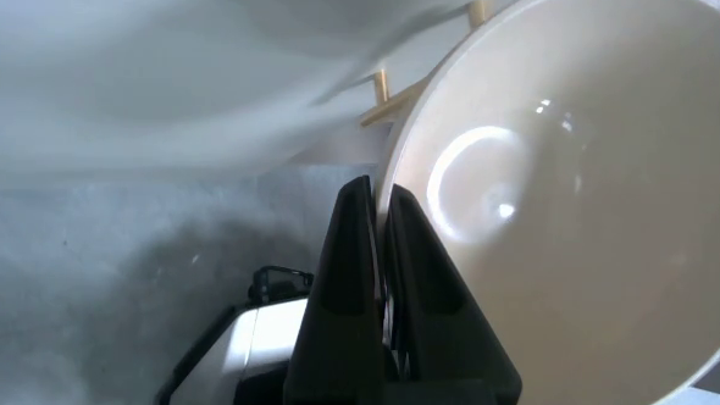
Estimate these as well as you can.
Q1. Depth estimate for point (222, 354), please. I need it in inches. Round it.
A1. Point (222, 354) sits about 20 in away.

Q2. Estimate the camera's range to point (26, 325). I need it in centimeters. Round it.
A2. That's 60 cm.

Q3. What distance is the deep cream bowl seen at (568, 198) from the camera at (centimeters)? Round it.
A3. Somewhere near 18 cm.

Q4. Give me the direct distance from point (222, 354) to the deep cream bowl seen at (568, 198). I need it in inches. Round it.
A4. It comes to 19 in.

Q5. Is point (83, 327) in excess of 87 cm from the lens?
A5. nope

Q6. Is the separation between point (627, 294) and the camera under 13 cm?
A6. nope

